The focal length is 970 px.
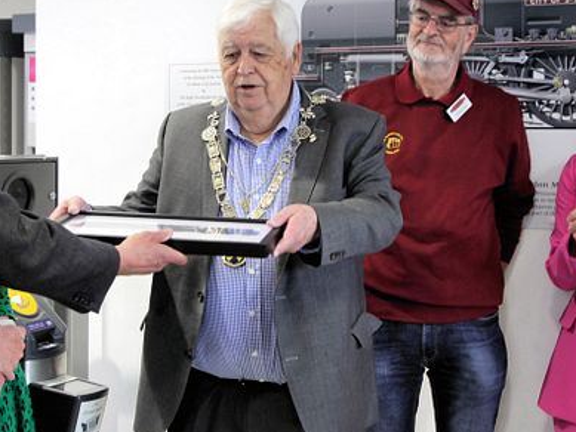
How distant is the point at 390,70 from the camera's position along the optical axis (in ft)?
10.4

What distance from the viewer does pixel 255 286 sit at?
78.9 inches

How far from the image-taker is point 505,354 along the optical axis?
9.13ft

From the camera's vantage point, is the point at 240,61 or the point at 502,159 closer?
the point at 240,61

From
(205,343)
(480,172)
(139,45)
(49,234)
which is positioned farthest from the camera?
(139,45)

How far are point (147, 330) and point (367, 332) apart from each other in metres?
0.47

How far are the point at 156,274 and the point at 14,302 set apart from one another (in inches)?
35.6

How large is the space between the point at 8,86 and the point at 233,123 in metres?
5.06

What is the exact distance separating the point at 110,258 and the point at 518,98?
178cm

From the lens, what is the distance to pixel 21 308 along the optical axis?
9.36ft

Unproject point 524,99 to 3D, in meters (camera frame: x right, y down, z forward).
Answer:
(0.73, -0.36, 3.01)

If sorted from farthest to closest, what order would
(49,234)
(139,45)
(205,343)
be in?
(139,45) → (205,343) → (49,234)

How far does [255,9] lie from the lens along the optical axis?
80.4 inches

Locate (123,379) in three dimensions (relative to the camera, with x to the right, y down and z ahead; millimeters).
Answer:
(-620, 617, 3647)

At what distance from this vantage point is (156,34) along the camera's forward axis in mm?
3497

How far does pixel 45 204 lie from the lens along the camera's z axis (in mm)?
3091

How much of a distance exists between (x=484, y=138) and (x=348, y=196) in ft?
2.62

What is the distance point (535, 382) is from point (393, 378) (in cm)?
63

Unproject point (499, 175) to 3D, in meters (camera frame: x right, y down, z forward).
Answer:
(0.59, -0.11, 2.74)

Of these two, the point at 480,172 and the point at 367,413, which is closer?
the point at 367,413

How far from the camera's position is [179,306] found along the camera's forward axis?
2.04 meters

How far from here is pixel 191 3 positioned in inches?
135

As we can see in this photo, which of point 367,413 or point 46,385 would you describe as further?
point 46,385
